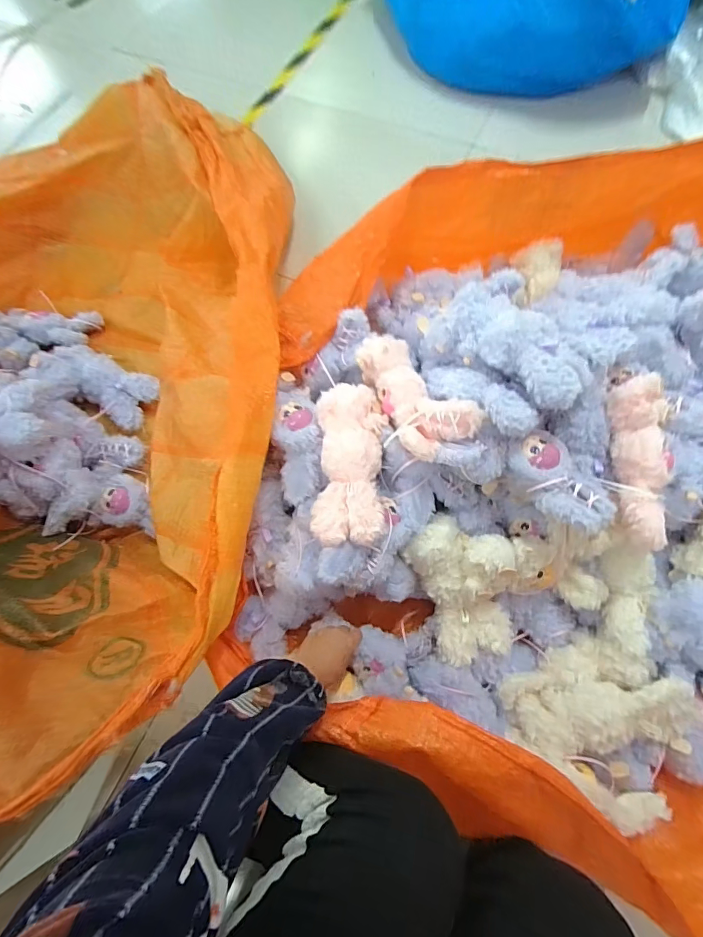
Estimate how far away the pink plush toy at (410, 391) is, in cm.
61.7
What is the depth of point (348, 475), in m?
0.59
